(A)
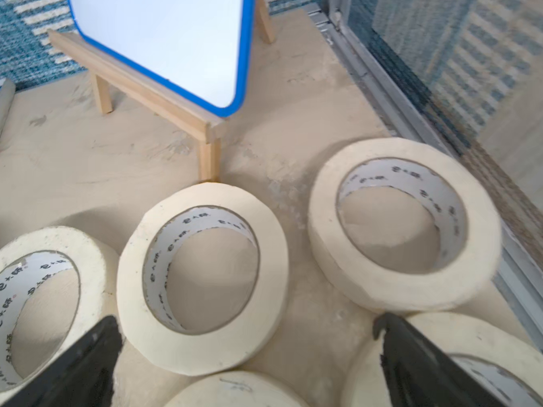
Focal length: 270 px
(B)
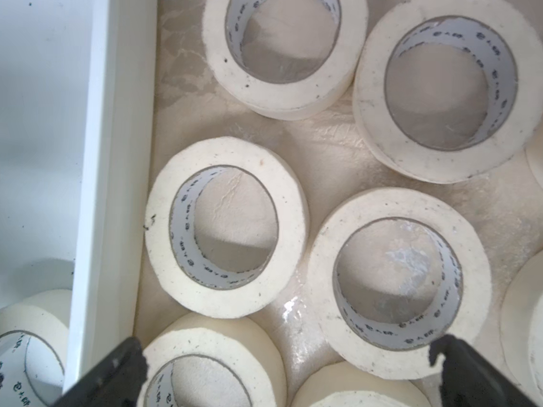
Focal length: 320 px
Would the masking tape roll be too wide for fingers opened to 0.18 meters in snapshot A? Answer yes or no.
No.
